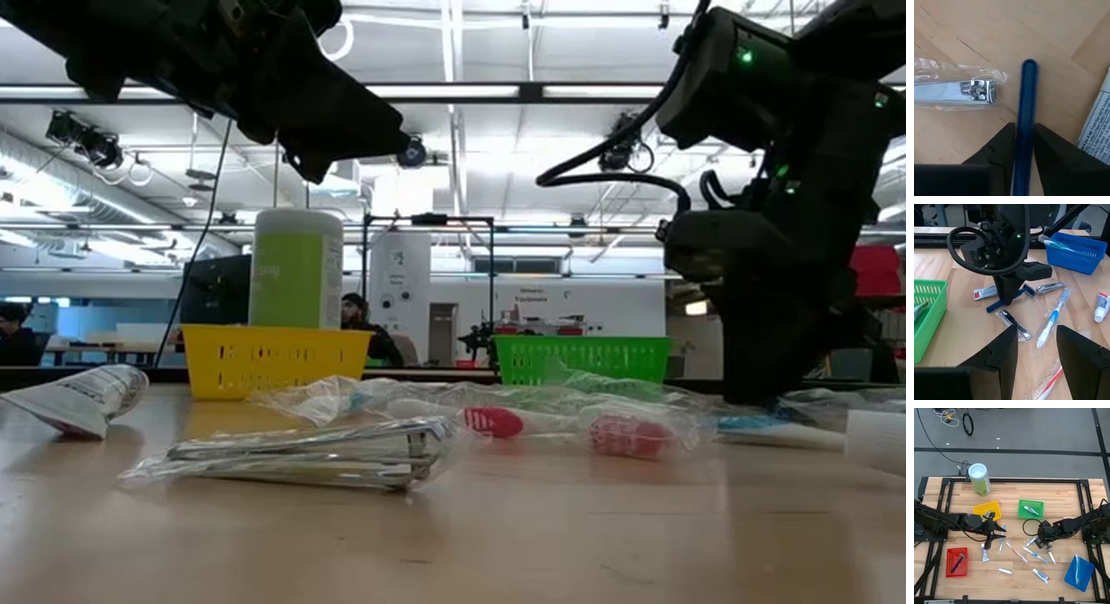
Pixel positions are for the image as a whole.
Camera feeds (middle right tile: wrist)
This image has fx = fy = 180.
Is the wrapped toothbrush at pixel (1052,315) left or right of the robot hand?
I'm going with right.

what's the forward distance to the wrapped toothbrush at pixel (1052,315) from the fingertips along the gripper's axis
21.8 centimeters in the pointing direction.

